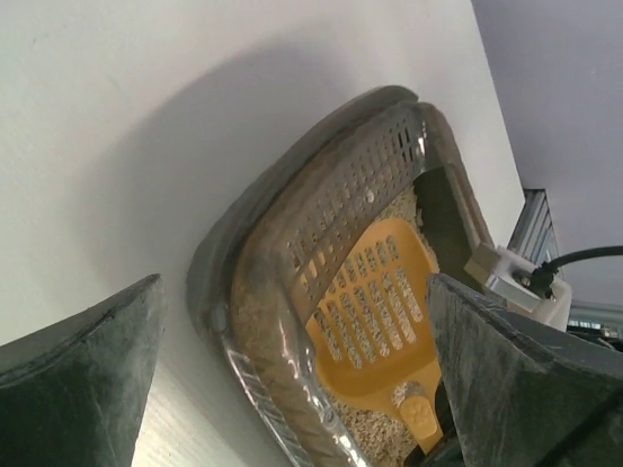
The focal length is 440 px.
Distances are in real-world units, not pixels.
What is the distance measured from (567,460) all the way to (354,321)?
24.0 cm

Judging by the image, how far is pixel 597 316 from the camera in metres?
0.869

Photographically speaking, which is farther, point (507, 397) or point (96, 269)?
point (96, 269)

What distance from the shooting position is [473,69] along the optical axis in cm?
56.7

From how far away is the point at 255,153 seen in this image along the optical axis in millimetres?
303

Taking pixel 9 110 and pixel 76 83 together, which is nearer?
pixel 9 110

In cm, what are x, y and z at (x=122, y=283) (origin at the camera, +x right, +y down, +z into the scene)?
(-10.3, 2.7, 23.5)

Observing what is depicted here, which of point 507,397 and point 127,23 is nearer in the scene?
point 507,397

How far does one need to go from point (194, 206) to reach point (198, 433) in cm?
14.1

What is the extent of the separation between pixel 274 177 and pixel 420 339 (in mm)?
157

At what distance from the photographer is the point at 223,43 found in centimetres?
28.3

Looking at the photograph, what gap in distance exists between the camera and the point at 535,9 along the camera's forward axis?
0.606m

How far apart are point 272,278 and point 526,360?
13.1 cm

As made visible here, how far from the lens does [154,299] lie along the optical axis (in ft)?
0.445

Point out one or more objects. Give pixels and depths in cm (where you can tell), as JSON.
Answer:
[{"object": "yellow-orange slotted scoop", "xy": [372, 297]}, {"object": "grey perforated wall", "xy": [349, 201], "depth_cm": 25.8}]

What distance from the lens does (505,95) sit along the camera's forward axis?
0.705m

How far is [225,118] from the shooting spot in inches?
11.24

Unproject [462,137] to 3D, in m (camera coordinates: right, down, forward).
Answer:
(0.186, -0.118, 0.544)
